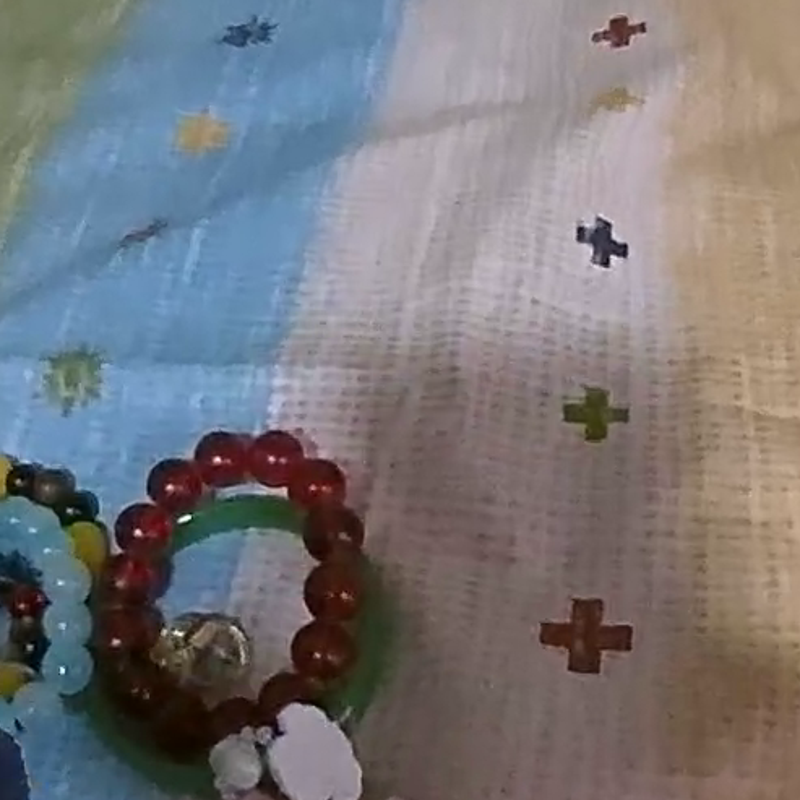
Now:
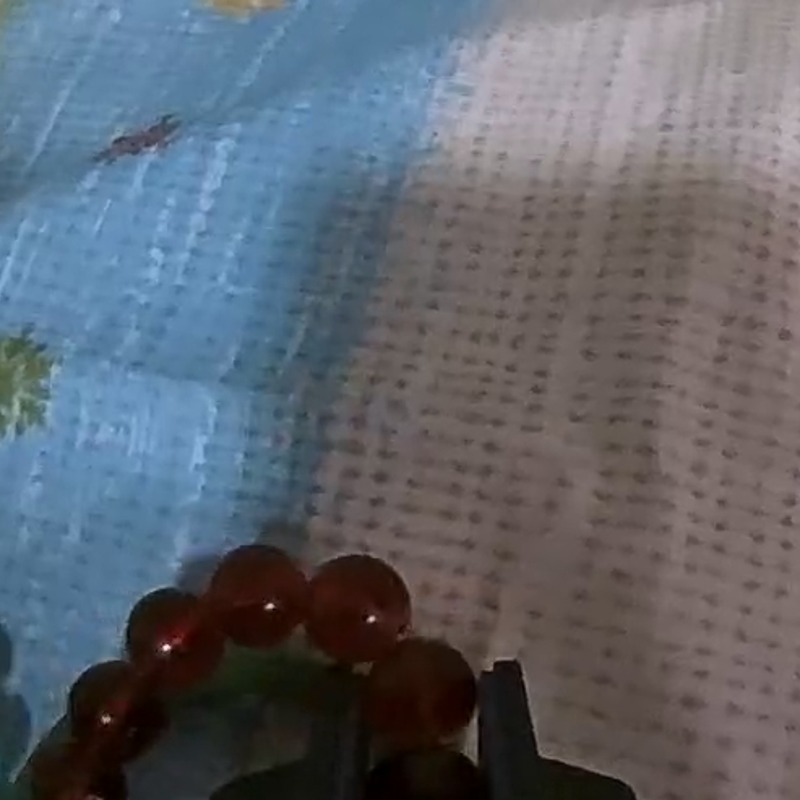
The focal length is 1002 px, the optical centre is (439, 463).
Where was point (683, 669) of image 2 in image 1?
[481, 483]
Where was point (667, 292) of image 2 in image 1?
[464, 288]
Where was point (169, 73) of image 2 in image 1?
[157, 193]
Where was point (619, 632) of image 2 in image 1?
[442, 467]
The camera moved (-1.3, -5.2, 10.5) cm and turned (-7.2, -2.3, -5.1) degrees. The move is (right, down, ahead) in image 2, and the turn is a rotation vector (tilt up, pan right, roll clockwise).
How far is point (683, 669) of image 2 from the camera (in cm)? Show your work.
Same point in image 1: (481, 483)
Lens distortion: too large to triangulate
Depth ≈ 13.2 cm
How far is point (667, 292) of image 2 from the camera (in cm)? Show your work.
Same point in image 1: (464, 288)
Lens distortion: small
Without the rotation = (464, 288) rotated by (7.2, 2.3, 5.1) degrees = (527, 159)
Parallax in x = 527 - 667 = -140 px
Pixels from centre = 527 - 439 = 88 px
Depth = (focal length · move right - pixels from centre · move ahead) / parallax = (1002 · (-1.3) - 88 · 10.5) / (-140) = (-1302.6 - 924) / (-140) = -2226.6 / (-140) = 15.9 cm
